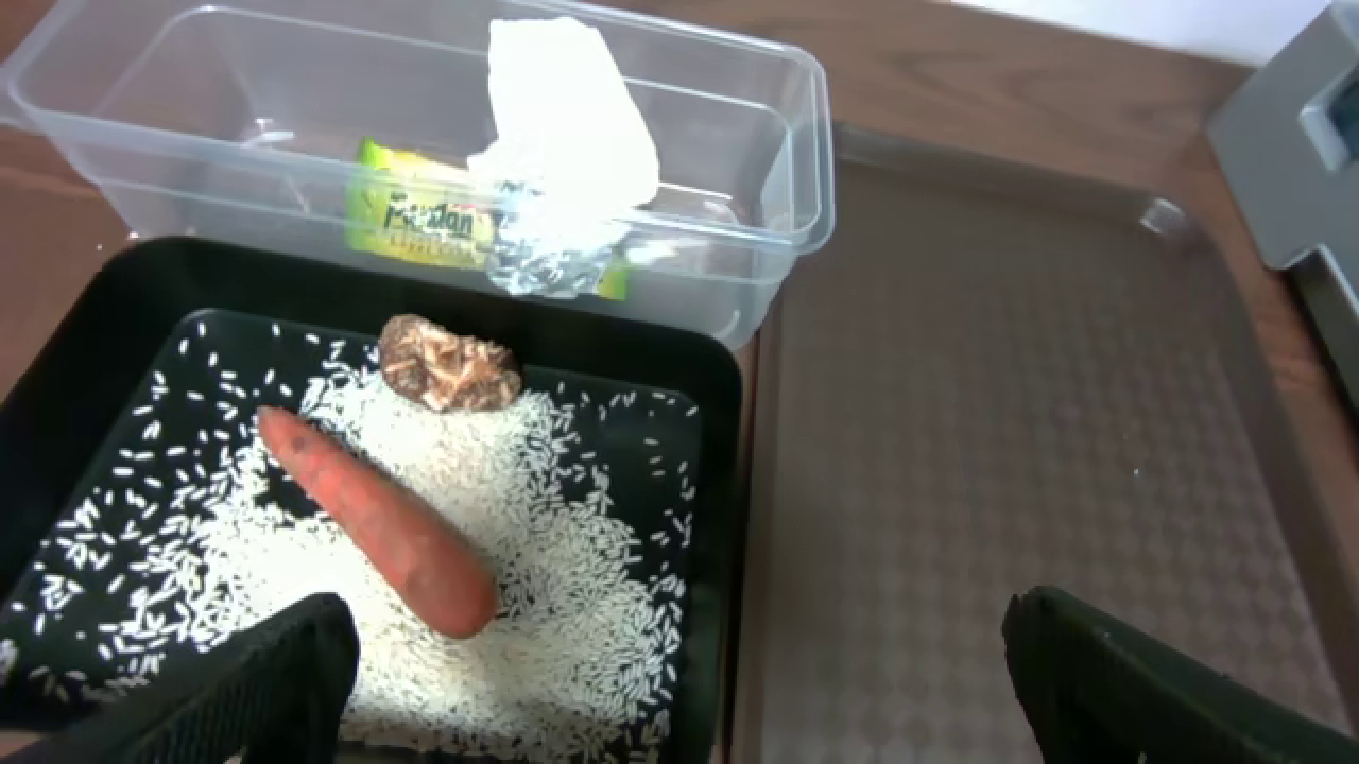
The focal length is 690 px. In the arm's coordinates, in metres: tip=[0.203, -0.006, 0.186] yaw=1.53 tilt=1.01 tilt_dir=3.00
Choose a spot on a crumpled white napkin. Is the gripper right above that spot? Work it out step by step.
Crumpled white napkin: at (565, 117)
Where the gripper would land: (590, 733)
Gap right in the image ≈ -0.038 m
Gap up in the image ≈ 0.271 m
Image right, in the arm's axes = (cos(yaw), sin(yaw)) = (cos(1.53), sin(1.53)) = (0.041, 0.999)
Image up, in the arm's axes = (-sin(yaw), cos(yaw)) = (-0.999, 0.041)
Move = gap right × image right + gap up × image up = -0.038 × (0.041, 0.999) + 0.271 × (-0.999, 0.041) = (-0.272, -0.027) m
Goal = tip + move = (0.203, -0.006) + (-0.272, -0.027) = (-0.069, -0.033) m
Distance to move = √((-0.272)² + (-0.027)²) = 0.273 m
Lined up (within 0.02 m)? 0.273 ≥ 0.02, so no
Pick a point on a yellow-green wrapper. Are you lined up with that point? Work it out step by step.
Yellow-green wrapper: at (425, 213)
Where the gripper would land: (590, 733)
Gap right in the image ≈ -0.082 m
Gap up in the image ≈ 0.171 m
Image right, in the arm's axes = (cos(yaw), sin(yaw)) = (cos(1.53), sin(1.53)) = (0.041, 0.999)
Image up, in the arm's axes = (-sin(yaw), cos(yaw)) = (-0.999, 0.041)
Move = gap right × image right + gap up × image up = -0.082 × (0.041, 0.999) + 0.171 × (-0.999, 0.041) = (-0.174, -0.075) m
Goal = tip + move = (0.203, -0.006) + (-0.174, -0.075) = (0.029, -0.081) m
Distance to move = √((-0.174)² + (-0.075)²) = 0.189 m
Lined up (within 0.02 m)? 0.189 ≥ 0.02, so no
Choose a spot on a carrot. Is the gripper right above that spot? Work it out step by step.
Carrot: at (374, 521)
Where the gripper would land: (590, 733)
Gap right in the image ≈ -0.088 m
Gap up in the image ≈ 0.066 m
Image right, in the arm's axes = (cos(yaw), sin(yaw)) = (cos(1.53), sin(1.53)) = (0.041, 0.999)
Image up, in the arm's axes = (-sin(yaw), cos(yaw)) = (-0.999, 0.041)
Move = gap right × image right + gap up × image up = -0.088 × (0.041, 0.999) + 0.066 × (-0.999, 0.041) = (-0.070, -0.085) m
Goal = tip + move = (0.203, -0.006) + (-0.070, -0.085) = (0.133, -0.091) m
Distance to move = √((-0.070)² + (-0.085)²) = 0.110 m
Lined up (within 0.02 m)? 0.110 ≥ 0.02, so no
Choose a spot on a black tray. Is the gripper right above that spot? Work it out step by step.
Black tray: at (723, 510)
Where the gripper would land: (590, 733)
Gap right in the image ≈ 0.046 m
Gap up in the image ≈ 0.081 m
Image right, in the arm's axes = (cos(yaw), sin(yaw)) = (cos(1.53), sin(1.53)) = (0.041, 0.999)
Image up, in the arm's axes = (-sin(yaw), cos(yaw)) = (-0.999, 0.041)
Move = gap right × image right + gap up × image up = 0.046 × (0.041, 0.999) + 0.081 × (-0.999, 0.041) = (-0.079, 0.049) m
Goal = tip + move = (0.203, -0.006) + (-0.079, 0.049) = (0.124, 0.043) m
Distance to move = √((-0.079)² + 0.049²) = 0.093 m
Lined up (within 0.02 m)? 0.093 ≥ 0.02, so no
